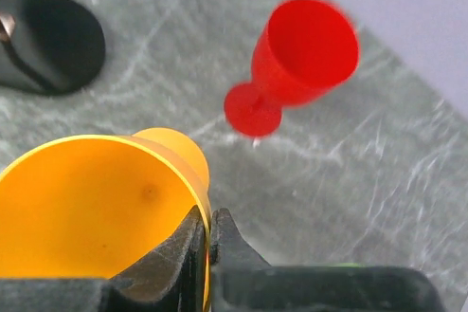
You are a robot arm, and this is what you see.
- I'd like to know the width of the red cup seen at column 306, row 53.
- Approx. 7.2 centimetres
